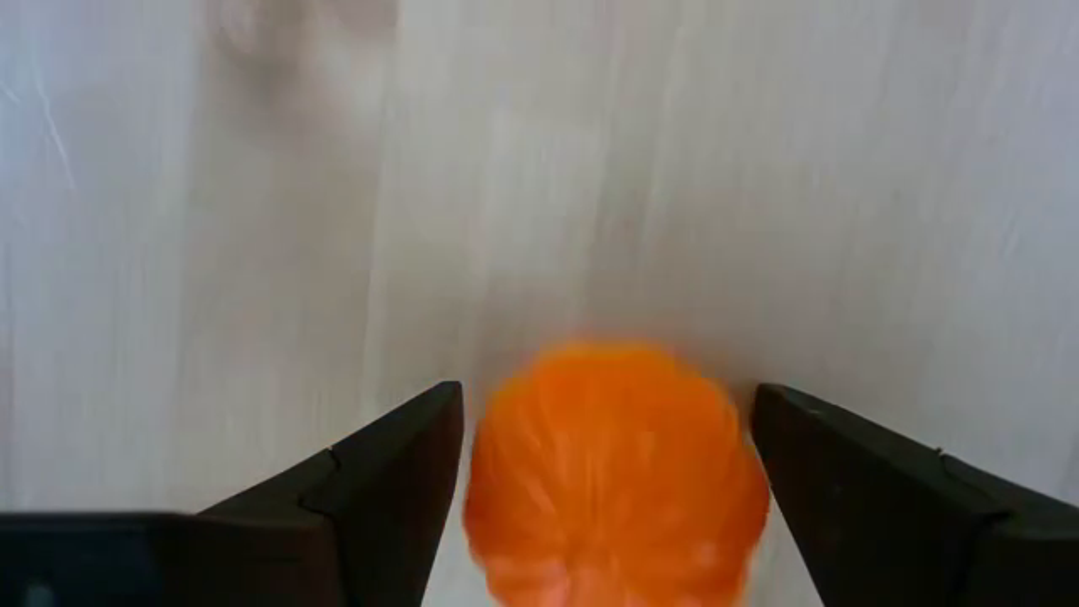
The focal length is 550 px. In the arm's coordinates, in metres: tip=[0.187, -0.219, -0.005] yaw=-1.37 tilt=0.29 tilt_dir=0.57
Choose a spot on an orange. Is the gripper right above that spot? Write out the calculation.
Orange: pixel (611, 472)
Spot straight below the gripper: (594, 404)
Offset right in the picture ≈ 0.003 m
Offset up in the picture ≈ -0.005 m
Picture right, in the arm's axes = (cos(yaw), sin(yaw)) = (cos(-1.37), sin(-1.37)) = (0.199, -0.980)
Picture up, in the arm's axes = (-sin(yaw), cos(yaw)) = (0.980, 0.199)
Move = offset right × picture right + offset up × picture up = 0.003 × (0.199, -0.980) + (-0.005) × (0.980, 0.199) = (-0.004, -0.004) m
Goal = tip + move = (0.187, -0.219) + (-0.004, -0.004) = (0.183, -0.223) m
Length of the move = √((-0.004)² + (-0.004)²) = 0.006 m
Lined up (within 0.02 m)? 0.006 < 0.02, so yes
